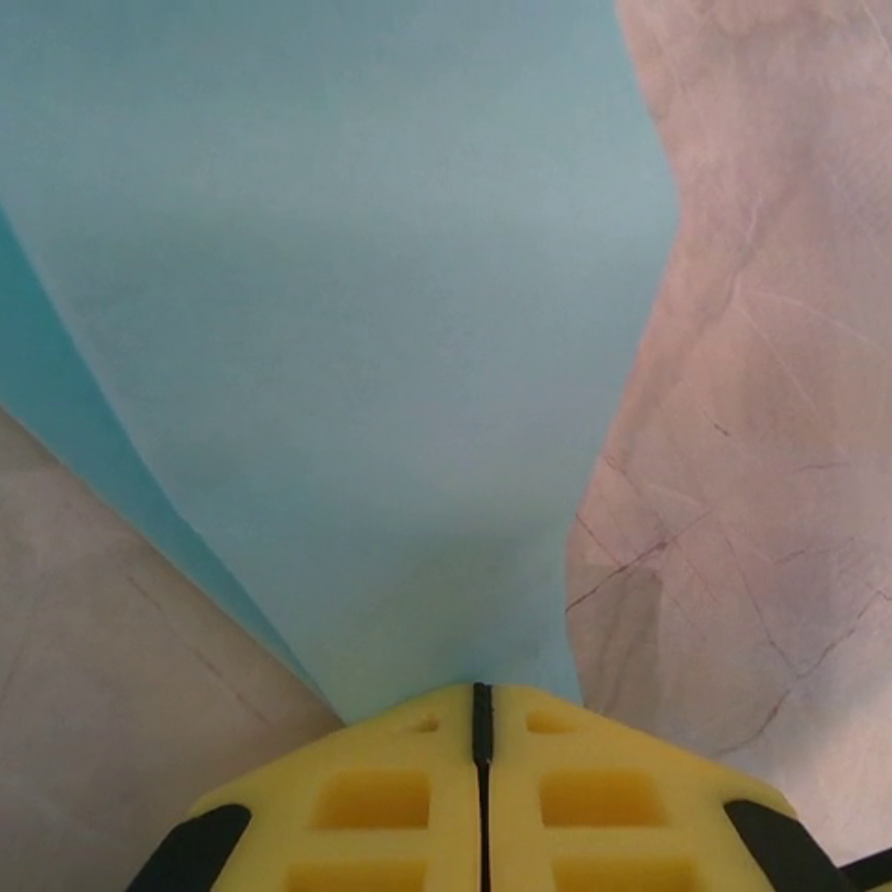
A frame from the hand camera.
> From the camera, how far is the blue sheet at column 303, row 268? Roughly is fine. Don't use digits.
eight centimetres
> sideways offset the blue sheet vs gripper
Roughly is fine. Don't use digits.
left by two centimetres
> Figure out if the end effector must move up or down in its own image frame to point at the blue sheet.
up
